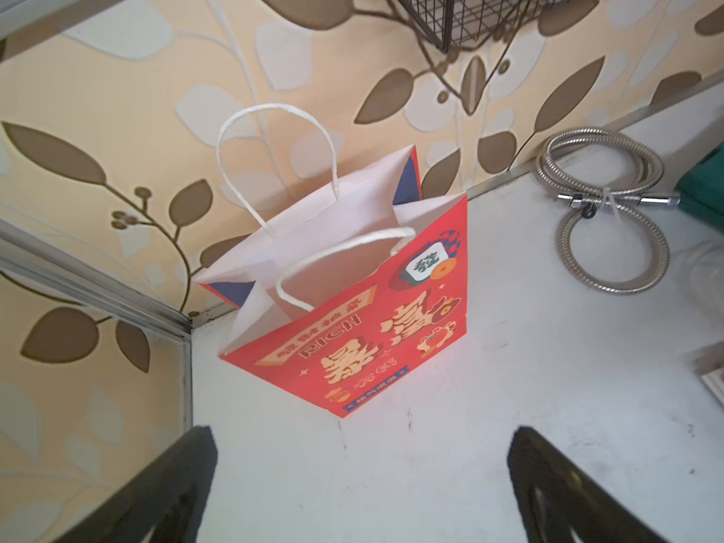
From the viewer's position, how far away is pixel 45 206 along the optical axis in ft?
1.147

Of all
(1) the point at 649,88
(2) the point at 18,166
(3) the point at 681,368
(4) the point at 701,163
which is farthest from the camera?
(1) the point at 649,88

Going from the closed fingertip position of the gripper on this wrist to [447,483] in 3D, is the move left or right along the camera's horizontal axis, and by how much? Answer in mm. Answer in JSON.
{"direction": "right", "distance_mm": 101}

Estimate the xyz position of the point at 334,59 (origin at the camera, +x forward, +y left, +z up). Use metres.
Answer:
(0.328, 0.030, 0.215)

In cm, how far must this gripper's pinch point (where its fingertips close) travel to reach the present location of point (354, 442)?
35.0

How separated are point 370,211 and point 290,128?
0.598 feet

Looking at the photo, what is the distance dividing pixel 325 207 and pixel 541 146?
46.7 cm

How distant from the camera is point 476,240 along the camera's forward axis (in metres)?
0.492

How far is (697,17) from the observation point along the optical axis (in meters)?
0.434

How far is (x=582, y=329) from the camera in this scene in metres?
0.395

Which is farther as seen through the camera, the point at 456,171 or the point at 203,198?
the point at 456,171

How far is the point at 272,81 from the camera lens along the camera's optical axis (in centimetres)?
32.6

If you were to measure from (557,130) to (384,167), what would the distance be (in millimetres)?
438

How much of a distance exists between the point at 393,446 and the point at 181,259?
39.9 cm

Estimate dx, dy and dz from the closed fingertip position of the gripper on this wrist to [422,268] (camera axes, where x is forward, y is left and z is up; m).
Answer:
(0.156, -0.050, 0.053)

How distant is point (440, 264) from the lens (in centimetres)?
25.9

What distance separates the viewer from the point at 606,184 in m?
0.471

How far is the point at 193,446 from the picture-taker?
84mm

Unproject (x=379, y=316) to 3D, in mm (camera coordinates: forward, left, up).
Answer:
(274, -16, -38)

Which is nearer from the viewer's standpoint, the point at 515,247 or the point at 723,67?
the point at 515,247

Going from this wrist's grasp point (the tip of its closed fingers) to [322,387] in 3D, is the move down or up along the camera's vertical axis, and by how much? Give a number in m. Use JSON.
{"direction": "down", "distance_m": 0.064}

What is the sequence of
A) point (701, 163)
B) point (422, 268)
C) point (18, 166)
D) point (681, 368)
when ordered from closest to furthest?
point (422, 268) → point (18, 166) → point (681, 368) → point (701, 163)

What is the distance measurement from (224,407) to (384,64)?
0.499 m

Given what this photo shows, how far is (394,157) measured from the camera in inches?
9.59

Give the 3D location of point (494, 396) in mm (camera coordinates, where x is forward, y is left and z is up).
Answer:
(387, -170, -149)

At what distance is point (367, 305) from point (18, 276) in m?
0.433

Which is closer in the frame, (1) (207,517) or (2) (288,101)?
(2) (288,101)
